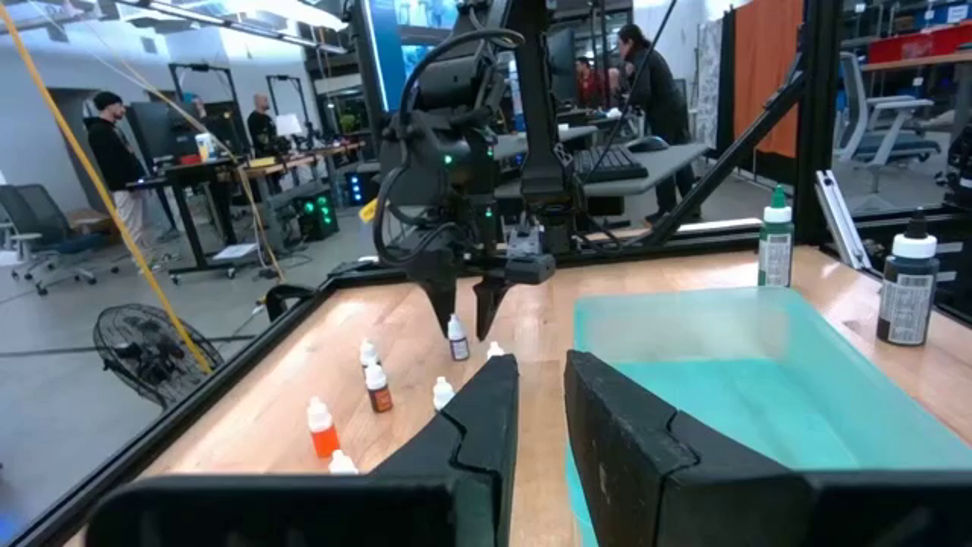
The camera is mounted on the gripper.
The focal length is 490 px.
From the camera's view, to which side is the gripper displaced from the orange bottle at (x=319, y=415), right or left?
right

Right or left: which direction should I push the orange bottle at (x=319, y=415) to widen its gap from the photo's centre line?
left

